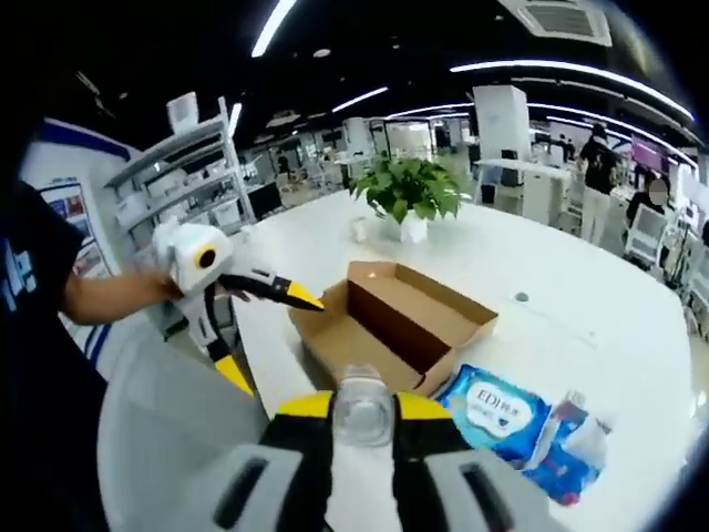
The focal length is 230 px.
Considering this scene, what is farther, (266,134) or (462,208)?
(266,134)

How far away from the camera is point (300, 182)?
223.74 inches

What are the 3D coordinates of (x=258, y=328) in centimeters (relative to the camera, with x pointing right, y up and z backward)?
(-28.4, -11.7, -56.7)

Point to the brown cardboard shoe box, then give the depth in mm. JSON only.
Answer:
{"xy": [393, 325], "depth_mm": 430}

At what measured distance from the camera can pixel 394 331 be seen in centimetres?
43.5

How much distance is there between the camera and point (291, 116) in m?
4.68

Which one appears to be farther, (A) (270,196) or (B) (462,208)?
(A) (270,196)

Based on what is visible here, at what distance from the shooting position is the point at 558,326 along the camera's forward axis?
0.39 metres

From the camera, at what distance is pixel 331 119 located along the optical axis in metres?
5.33

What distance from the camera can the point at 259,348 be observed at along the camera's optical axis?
1.655ft

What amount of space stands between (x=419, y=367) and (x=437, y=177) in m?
0.58

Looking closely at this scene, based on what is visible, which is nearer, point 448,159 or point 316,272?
point 316,272

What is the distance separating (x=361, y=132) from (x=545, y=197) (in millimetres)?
5104

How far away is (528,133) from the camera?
11.980ft

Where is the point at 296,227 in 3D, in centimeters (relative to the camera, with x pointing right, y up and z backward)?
(-38.5, 31.8, -123.6)

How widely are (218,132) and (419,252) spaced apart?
257.0 cm

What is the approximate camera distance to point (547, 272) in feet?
1.79

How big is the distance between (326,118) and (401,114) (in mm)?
2096

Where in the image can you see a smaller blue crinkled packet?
(572,447)
